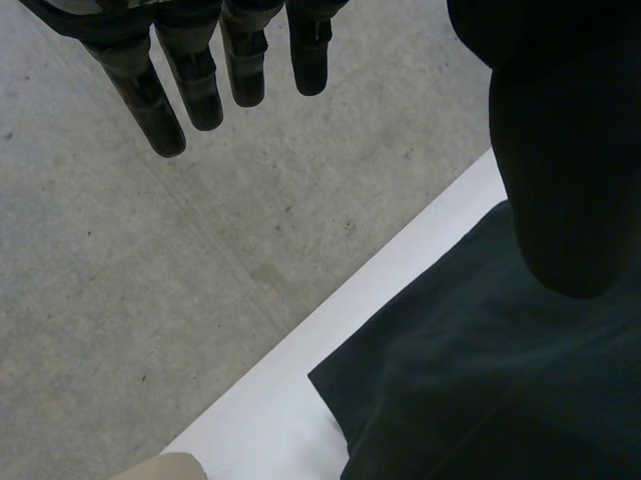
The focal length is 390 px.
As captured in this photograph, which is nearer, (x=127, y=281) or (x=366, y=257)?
(x=127, y=281)

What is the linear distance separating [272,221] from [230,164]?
0.119 m

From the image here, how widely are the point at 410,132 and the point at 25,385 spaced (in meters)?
0.773

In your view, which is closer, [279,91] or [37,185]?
[37,185]

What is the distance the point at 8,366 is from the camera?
52.1 cm

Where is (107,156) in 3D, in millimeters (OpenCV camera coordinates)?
(-325, -132, 593)

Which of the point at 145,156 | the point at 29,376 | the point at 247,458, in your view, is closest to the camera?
the point at 247,458

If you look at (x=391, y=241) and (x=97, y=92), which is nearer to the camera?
(x=97, y=92)

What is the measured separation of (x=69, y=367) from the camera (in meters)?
0.546

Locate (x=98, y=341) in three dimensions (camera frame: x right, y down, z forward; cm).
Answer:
(-32.1, 14.2, 56.2)

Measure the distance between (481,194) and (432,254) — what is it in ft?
0.535

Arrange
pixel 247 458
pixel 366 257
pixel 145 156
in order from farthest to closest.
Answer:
1. pixel 366 257
2. pixel 145 156
3. pixel 247 458

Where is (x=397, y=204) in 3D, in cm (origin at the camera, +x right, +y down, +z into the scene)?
(15.0, -7.7, 78.0)

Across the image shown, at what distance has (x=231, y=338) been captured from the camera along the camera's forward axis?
0.633m

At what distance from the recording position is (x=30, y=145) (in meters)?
0.557

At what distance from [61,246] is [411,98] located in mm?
692

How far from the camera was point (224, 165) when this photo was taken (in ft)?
2.164

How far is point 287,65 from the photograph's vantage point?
722 mm

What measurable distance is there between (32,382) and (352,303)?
1.480 feet

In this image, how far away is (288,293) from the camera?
2.220 ft

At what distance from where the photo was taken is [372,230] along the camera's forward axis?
752mm

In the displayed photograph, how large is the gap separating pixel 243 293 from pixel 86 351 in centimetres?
23.8

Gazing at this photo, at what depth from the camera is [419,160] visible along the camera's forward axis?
0.812 m
